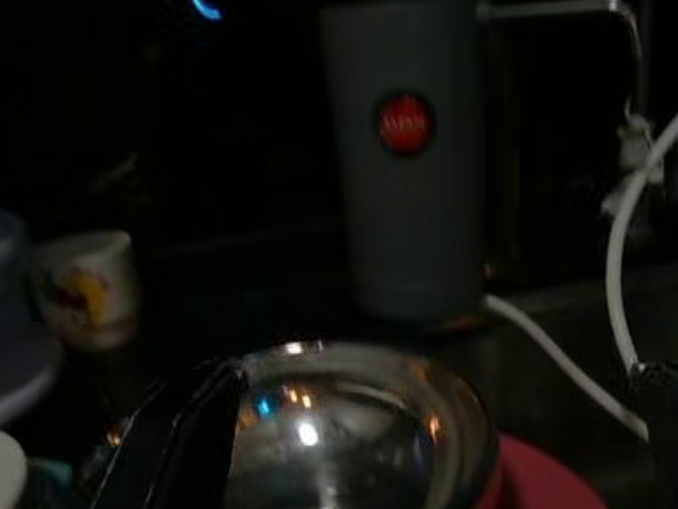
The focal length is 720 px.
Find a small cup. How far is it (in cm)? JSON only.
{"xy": [87, 285], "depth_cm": 55.2}
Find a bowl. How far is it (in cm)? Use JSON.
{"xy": [366, 471], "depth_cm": 31.1}
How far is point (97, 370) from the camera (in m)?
0.547
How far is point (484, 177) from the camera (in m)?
0.566
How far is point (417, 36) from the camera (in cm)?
49.0
